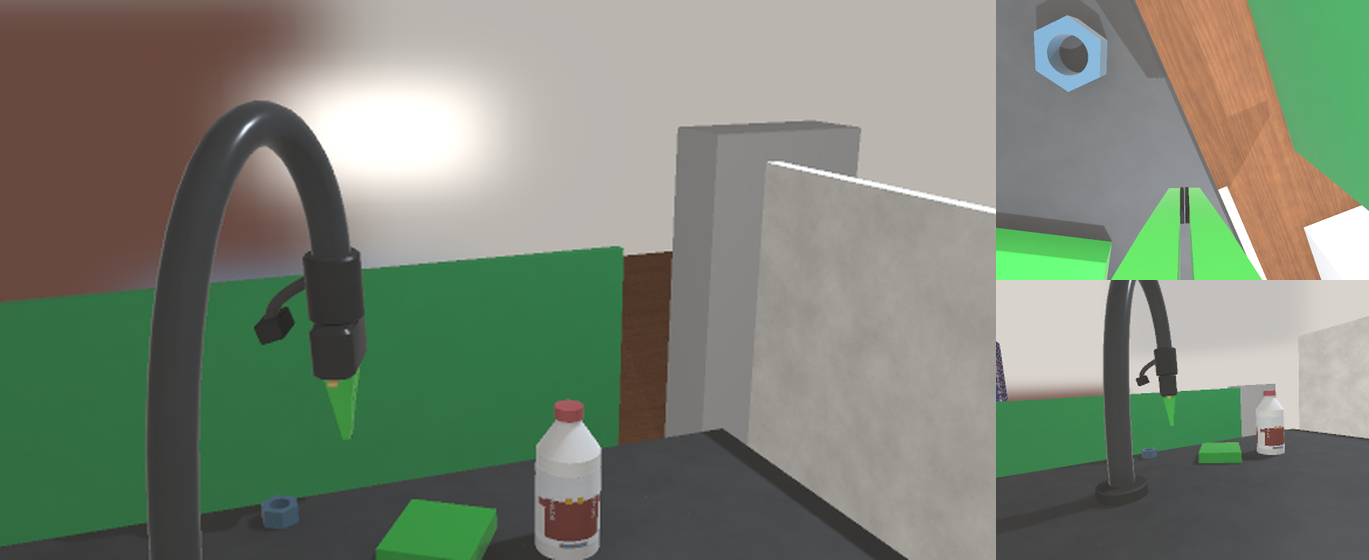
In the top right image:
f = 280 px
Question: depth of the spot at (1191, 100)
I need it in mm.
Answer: 1123 millimeters

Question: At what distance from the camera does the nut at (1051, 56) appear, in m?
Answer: 0.175 meters

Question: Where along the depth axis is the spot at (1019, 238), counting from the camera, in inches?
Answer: 8.7 inches

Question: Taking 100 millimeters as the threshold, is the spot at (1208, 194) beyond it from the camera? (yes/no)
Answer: yes

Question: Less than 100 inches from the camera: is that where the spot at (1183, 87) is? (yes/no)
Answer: yes

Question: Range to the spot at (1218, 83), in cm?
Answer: 110.7 centimeters

